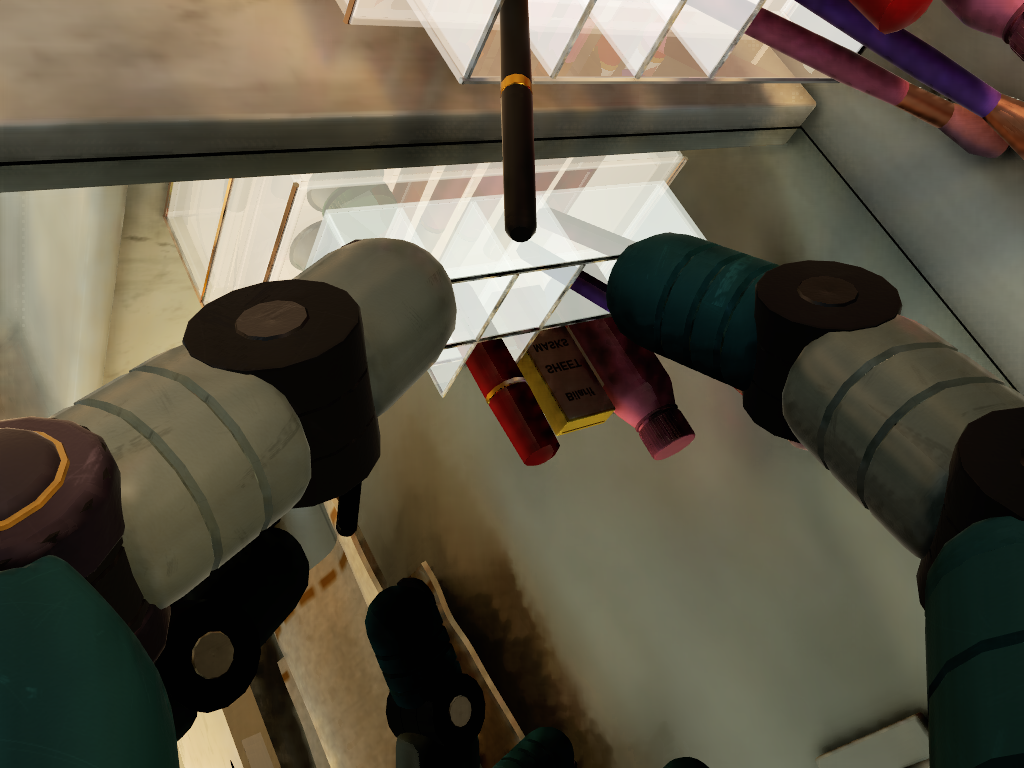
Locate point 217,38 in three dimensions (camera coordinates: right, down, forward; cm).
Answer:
(-9.8, -11.5, 31.0)

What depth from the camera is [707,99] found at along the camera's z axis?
0.420 metres

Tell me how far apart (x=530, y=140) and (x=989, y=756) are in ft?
0.567

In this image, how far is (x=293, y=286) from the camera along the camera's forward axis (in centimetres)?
17.6

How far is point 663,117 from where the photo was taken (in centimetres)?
40.7

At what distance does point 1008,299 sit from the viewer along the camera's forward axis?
0.408 metres

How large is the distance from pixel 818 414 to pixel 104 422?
0.115 m

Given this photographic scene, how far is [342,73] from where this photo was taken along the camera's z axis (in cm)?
32.6

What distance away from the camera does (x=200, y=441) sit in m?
0.144

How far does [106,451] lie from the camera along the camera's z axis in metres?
0.136

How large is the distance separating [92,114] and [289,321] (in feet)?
0.488

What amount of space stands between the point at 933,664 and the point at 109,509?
0.365 feet

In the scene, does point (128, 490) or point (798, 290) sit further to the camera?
point (798, 290)

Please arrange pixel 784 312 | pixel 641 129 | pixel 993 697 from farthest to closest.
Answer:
pixel 641 129, pixel 784 312, pixel 993 697

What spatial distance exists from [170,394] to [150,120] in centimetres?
16.3

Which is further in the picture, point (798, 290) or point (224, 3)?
point (224, 3)

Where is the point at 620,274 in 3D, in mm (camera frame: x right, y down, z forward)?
(22, -23, 193)

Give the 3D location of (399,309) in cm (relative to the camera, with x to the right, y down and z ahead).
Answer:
(-2.2, -1.4, 18.0)

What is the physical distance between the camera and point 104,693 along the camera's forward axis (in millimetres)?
106

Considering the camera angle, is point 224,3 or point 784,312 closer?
point 784,312

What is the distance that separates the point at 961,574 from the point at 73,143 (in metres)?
0.257

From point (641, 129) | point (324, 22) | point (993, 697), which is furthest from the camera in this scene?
point (641, 129)

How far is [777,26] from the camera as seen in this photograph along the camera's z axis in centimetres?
36.3
